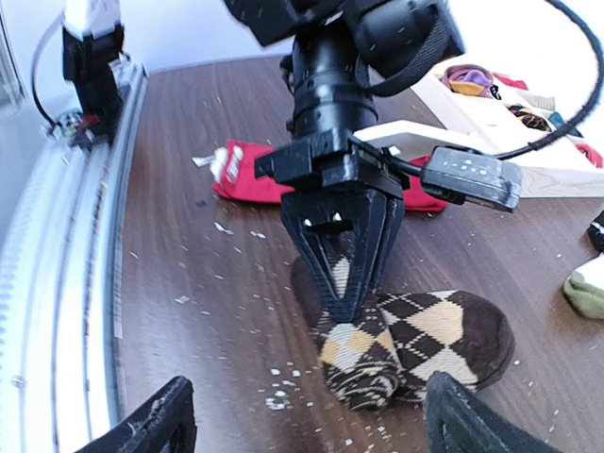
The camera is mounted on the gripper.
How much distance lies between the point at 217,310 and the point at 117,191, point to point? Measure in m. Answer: 0.180 m
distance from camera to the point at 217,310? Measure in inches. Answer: 8.5 in
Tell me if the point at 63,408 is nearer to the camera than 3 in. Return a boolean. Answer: False
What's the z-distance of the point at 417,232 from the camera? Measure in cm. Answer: 27.9 cm
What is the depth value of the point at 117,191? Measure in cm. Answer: 29.1 cm
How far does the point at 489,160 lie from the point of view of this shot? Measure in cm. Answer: 13.6 cm
